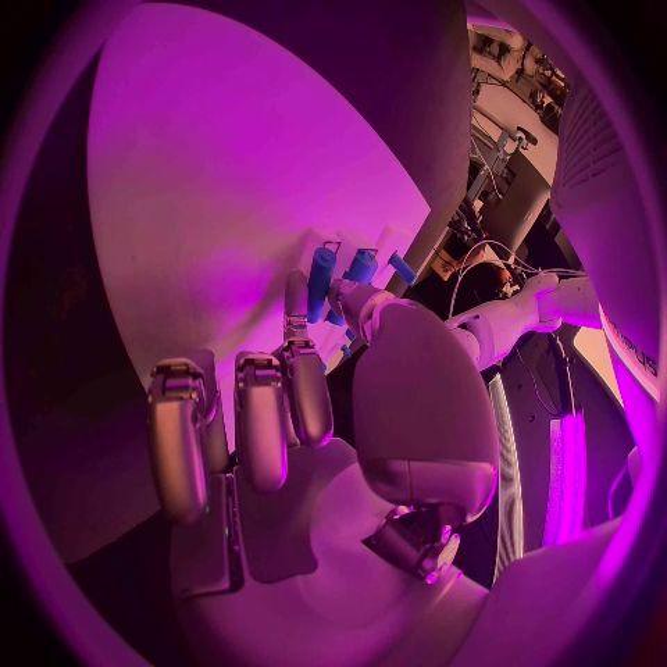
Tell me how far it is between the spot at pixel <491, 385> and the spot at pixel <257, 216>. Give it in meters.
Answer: 3.45
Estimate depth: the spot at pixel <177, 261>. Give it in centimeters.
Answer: 6
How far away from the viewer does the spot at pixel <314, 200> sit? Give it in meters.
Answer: 0.10
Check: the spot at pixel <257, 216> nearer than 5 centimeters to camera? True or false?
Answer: False.
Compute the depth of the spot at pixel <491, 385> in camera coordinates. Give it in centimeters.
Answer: 225
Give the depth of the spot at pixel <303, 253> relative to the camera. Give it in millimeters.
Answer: 119
